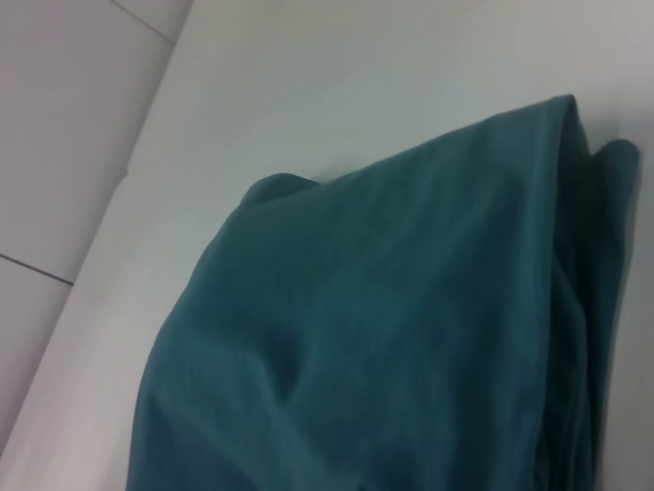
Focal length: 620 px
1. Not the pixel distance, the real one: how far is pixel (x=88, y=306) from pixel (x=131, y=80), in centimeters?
37.7 cm
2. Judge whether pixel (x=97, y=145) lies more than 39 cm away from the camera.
yes
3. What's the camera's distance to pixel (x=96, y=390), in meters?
0.615 m
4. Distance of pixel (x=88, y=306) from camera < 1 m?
yes
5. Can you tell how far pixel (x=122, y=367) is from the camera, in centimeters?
58.7 cm
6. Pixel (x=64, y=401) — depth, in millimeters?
669 mm
